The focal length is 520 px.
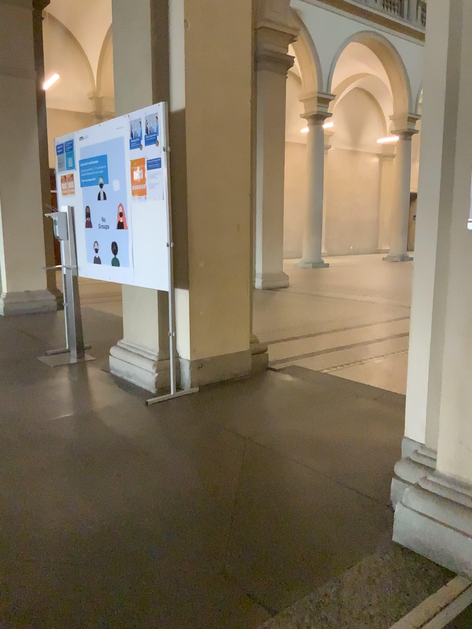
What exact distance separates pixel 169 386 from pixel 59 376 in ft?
3.41

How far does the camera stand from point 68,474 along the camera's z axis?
2.47 m

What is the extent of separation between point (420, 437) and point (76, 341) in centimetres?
335

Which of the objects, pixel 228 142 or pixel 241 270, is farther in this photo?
pixel 241 270

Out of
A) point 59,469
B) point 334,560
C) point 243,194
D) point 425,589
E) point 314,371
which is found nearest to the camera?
point 425,589

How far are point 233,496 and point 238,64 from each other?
2877 mm

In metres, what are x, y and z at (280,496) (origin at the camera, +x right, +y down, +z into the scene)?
(0.20, 0.82, 2.28)

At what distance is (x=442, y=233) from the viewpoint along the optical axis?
212 cm

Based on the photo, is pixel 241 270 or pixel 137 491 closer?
pixel 137 491

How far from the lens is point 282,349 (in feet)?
15.8

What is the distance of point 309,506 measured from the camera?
219 centimetres

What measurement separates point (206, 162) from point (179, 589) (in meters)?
2.74

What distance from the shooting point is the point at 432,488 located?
184cm

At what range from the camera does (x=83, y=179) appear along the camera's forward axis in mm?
4238

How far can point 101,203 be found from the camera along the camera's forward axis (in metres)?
4.13

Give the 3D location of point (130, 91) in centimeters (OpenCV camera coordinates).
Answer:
(-75, -155, 376)

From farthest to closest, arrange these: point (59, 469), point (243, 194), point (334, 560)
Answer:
point (243, 194) → point (59, 469) → point (334, 560)

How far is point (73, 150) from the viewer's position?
4355mm

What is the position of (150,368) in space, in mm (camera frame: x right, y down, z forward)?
(-616, 442, 3799)

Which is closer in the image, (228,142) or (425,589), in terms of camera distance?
(425,589)

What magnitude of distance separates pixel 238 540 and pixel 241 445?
0.87 m

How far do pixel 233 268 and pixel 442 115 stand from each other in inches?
83.9

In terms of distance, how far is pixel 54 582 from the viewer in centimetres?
172
